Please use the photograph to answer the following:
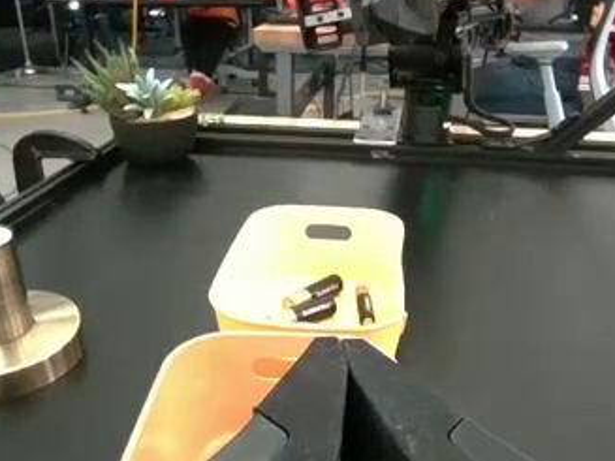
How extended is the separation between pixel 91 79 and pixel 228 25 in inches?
157.63

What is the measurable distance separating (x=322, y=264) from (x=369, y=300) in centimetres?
4.6

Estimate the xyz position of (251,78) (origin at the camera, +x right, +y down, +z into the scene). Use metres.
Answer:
(-0.424, -1.128, 4.589)

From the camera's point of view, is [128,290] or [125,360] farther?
[128,290]

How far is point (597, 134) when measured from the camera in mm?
793

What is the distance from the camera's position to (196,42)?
4528 millimetres

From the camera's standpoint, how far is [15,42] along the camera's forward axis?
484.2cm

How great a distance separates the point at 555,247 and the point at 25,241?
459 mm

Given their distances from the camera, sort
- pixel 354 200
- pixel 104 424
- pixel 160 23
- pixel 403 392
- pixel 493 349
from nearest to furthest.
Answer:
pixel 403 392 < pixel 104 424 < pixel 493 349 < pixel 354 200 < pixel 160 23

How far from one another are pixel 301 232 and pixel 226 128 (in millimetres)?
434

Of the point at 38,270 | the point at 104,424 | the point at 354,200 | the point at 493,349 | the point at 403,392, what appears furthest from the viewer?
the point at 354,200

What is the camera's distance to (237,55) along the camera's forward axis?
4.479 m

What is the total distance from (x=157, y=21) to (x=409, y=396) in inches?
200.38

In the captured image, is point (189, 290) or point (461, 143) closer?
point (189, 290)

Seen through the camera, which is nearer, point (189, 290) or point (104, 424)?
point (104, 424)

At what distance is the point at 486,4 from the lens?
0.537m

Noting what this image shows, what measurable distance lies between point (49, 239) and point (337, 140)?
1.259ft

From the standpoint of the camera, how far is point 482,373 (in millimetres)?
360

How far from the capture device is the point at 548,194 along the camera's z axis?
25.20 inches

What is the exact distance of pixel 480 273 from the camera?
1.576ft

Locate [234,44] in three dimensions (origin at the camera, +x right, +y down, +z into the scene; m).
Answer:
(-0.540, -1.356, 4.512)

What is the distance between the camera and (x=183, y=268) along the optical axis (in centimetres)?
48.4

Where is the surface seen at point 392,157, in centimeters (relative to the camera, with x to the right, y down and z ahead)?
(10.2, -8.8, 74.8)
